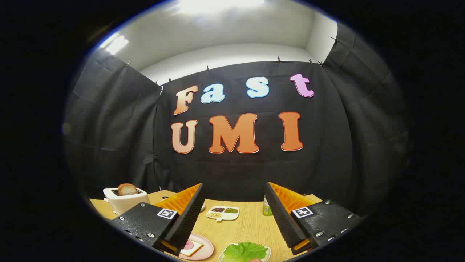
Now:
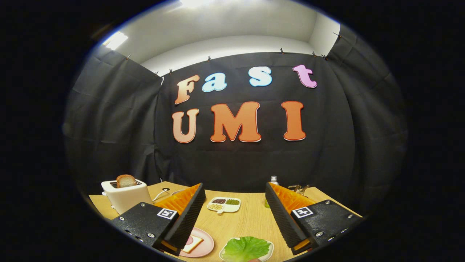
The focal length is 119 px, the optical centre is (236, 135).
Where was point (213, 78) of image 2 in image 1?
[212, 88]
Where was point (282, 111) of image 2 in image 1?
[280, 122]
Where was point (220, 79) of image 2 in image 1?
[218, 90]
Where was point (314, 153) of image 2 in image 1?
[311, 162]
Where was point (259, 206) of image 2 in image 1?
[257, 214]
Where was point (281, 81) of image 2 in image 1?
[278, 92]
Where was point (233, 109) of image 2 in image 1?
[231, 121]
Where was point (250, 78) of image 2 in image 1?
[248, 89]
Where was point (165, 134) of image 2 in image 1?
[164, 144]
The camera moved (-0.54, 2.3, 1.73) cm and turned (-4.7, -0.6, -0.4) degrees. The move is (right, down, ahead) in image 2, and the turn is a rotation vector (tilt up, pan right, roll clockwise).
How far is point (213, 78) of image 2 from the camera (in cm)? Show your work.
Match in image 1: (212, 88)
Lens distortion: too large to triangulate
Depth by eye ~ 99.6 cm
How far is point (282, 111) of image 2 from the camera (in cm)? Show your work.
Match in image 1: (280, 122)
Lens distortion: too large to triangulate
Depth by eye ~ 80.9 cm
